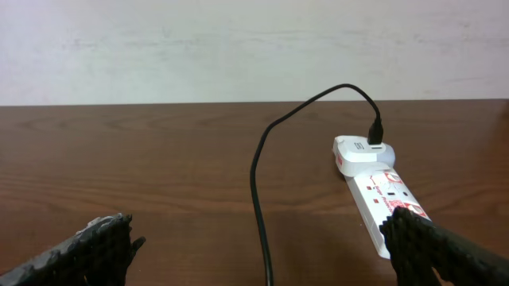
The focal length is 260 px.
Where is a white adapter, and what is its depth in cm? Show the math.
Pixel: (364, 160)
Endpoints: (355, 200), (400, 179)
Span in pixels = sqrt((400 - 355)^2 + (200 - 179)^2) = 50 px
Actual span ≈ 6.6 cm
Distance = focal length * actual span / span in pixels = 260 * 6.6 / 50 = 34.3 cm
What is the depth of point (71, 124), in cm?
56.1
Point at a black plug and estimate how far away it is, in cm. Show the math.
Pixel: (375, 134)
Endpoints: (375, 119), (375, 144)
Span in pixels = 144 - 119 = 25 px
Actual span ≈ 3.2 cm
Distance = focal length * actual span / span in pixels = 260 * 3.2 / 25 = 33.3 cm
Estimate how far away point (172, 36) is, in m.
0.553
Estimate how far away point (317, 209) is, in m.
0.320
